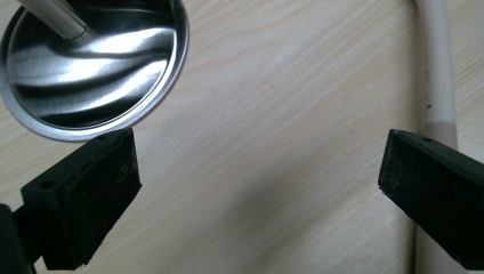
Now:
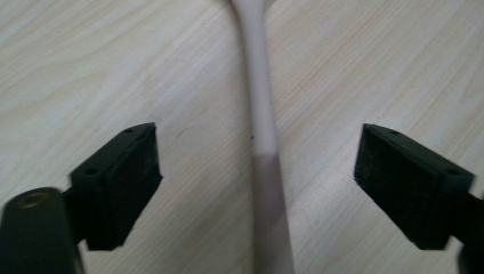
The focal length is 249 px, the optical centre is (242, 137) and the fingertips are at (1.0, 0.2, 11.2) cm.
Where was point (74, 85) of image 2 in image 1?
[257, 47]
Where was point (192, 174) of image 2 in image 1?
[354, 135]
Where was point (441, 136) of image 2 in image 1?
out of view
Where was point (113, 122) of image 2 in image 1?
[287, 82]
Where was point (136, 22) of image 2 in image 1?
[312, 0]
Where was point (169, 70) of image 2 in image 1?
[339, 42]
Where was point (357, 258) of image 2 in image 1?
out of view
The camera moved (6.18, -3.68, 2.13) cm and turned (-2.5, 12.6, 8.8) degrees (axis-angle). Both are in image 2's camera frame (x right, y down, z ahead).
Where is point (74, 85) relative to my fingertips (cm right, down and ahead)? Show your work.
Match in image 1: (257, 47)
Lens distortion: small
Without the rotation = (257, 47) rotated by (2.5, -12.6, -8.8) degrees = (186, 36)
Disparity in x = 186 - 74 = 112 px
Pixels from centre = 186 - 242 = -56 px
Depth = (focal length * move right - pixels from centre * move ahead) / disparity = (249 * 6.18 - (-56) * 2.13) / 112 = (1538.82 - (-119.28)) / 112 = 1658.1 / 112 = 14.8 cm
Right of the camera = (x - centre x) * depth / focal length = (74 - 242) * 14.8 / 249 = -10.0 cm
Down from the camera = (y - centre y) * depth / focal length = (85 - 137) * 14.8 / 249 = -3.1 cm
Offset = (right, down, depth) - fingertips = (-10.0, -3.1, 14.8) - (1.0, 0.2, 11.2) = (-11.0, -3.3, 3.6) cm
Between the fingers? no
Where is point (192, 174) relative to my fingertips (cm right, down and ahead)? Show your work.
Match in image 1: (354, 135)
Lens distortion: small
Without the rotation = (354, 135) rotated by (2.5, -12.6, -8.8) degrees = (291, 113)
Disparity in x = 291 - 192 = 99 px
Pixels from centre = 291 - 242 = 49 px
Depth = (focal length * move right - pixels from centre * move ahead) / disparity = (249 * 6.18 - 49 * 2.13) / 99 = (1538.82 - 104.37) / 99 = 1434.45 / 99 = 14.5 cm
Right of the camera = (x - centre x) * depth / focal length = (192 - 242) * 14.5 / 249 = -2.9 cm
Down from the camera = (y - centre y) * depth / focal length = (174 - 137) * 14.5 / 249 = 2.2 cm
Offset = (right, down, depth) - fingertips = (-2.9, 2.2, 14.5) - (1.0, 0.2, 11.2) = (-3.9, 2.0, 3.3) cm
Between the fingers? no
